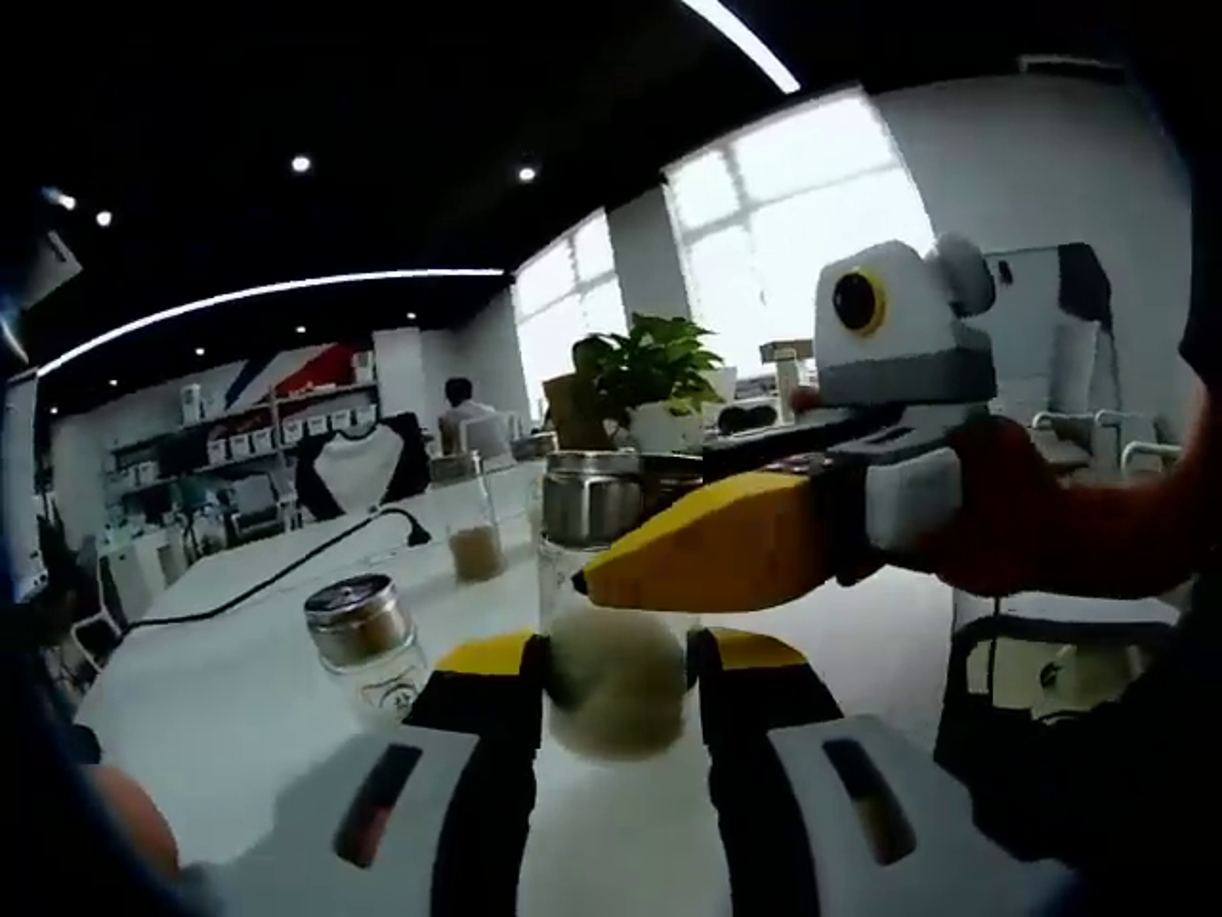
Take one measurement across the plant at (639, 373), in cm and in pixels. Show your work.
Real size ≈ 30.2 cm
Opposite edges: (594, 395), (702, 345)
Size in pixels = √((702 − 594)² + (395 − 345)²) = 119 px
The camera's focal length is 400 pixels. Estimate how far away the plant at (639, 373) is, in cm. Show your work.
Depth = focal length × real size ÷ size in pixels = 400 × 30.2 ÷ 119 = 101.5 cm
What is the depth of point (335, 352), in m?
3.955
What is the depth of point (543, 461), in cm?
41.6
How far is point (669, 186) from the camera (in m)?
2.519
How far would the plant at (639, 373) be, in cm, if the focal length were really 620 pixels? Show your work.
Depth = focal length × real size ÷ size in pixels = 620 × 30.2 ÷ 119 = 157.3 cm
